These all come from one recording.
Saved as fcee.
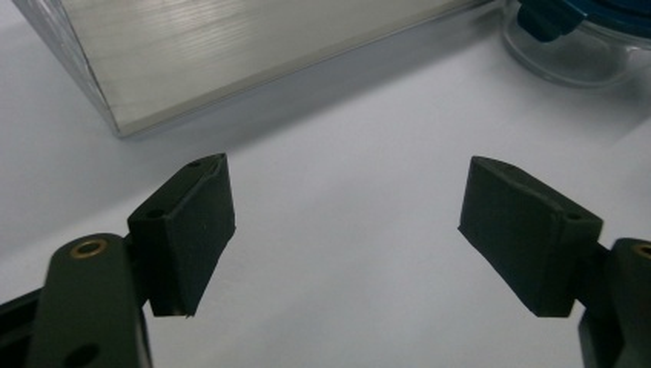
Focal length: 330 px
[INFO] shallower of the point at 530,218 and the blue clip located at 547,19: The point at 530,218
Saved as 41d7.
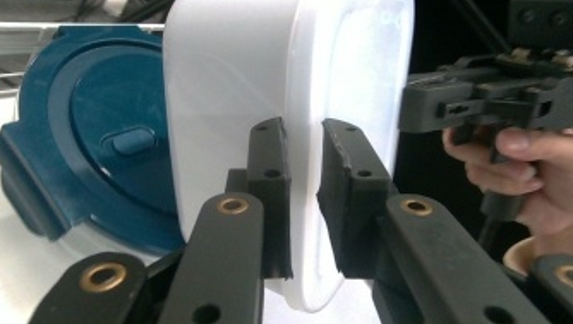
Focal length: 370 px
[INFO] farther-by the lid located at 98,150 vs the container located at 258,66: 1.2 in
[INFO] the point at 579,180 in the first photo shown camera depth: 9.7 in
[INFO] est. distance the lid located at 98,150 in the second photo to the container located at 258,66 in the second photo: 3.4 in
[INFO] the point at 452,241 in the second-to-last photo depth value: 8.3 in
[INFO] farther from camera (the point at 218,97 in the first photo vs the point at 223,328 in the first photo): The point at 218,97 in the first photo
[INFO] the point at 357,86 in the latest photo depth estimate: 6.9 in
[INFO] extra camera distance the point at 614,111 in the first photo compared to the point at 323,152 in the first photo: 2.1 in
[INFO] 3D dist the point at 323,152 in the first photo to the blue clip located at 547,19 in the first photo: 7.6 in
